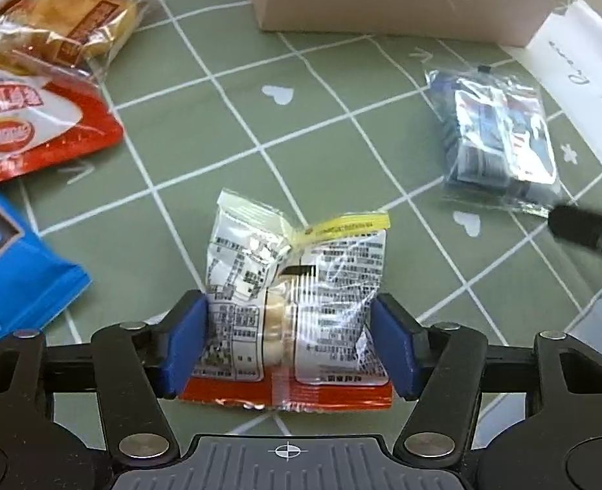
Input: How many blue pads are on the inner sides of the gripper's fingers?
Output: Two pads
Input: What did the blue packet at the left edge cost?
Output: Can't tell from the photo
Input: Distance of the green grid tabletop seen at (219, 70) from the lens?
Output: It's roughly 22.3 cm from the lens.
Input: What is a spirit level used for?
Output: It is used to check whether a surface is perfectly horizontal or vertical.
Input: Tell me the distance from the viewpoint to the surface at (301, 183).
Output: Roughly 20.5 cm.
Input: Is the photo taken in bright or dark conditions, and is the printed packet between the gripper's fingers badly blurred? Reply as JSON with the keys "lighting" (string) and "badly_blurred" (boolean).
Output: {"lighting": "bright", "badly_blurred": false}
Input: How far into the scene is the red-and-white pouch seen at (12, 122), counting from the camera?
Output: Roughly 16.5 cm.
